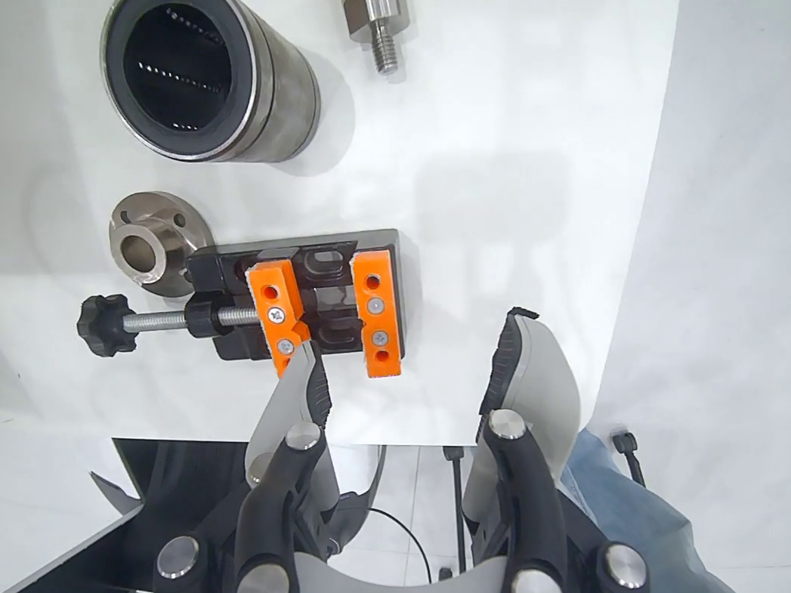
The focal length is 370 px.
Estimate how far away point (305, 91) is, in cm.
14.4
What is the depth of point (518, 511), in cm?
6.8
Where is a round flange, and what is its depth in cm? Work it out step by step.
Location: (154, 229)
Edge pixels: (139, 284), (175, 196)
Size in pixels = √((175 − 139)² + (284 − 196)²) = 95 px
True size ≈ 4.9 cm
Depth = focal length × true size / size in pixels = 370 × 4.9 / 95 = 19.1 cm
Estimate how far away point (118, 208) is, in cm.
18.7
